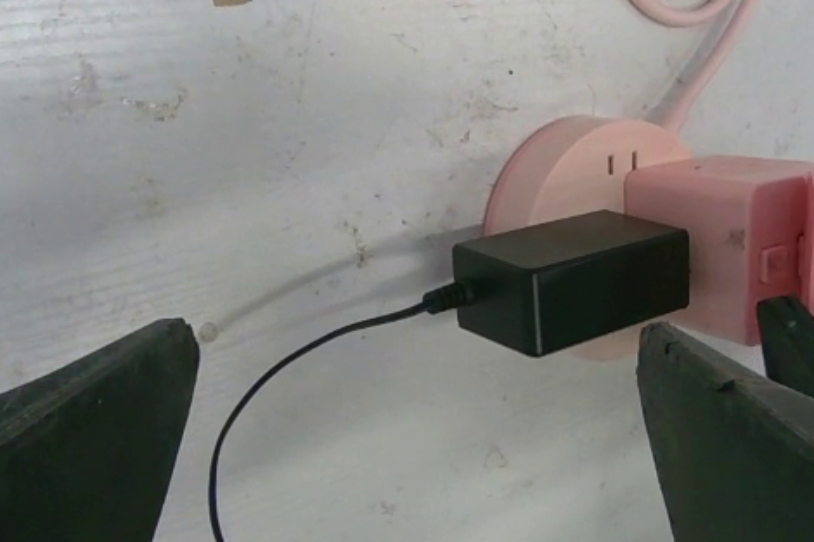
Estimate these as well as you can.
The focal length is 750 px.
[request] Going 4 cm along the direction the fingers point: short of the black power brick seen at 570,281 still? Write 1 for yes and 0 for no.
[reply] 1
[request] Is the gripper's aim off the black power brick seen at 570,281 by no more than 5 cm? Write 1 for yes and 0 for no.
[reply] 0
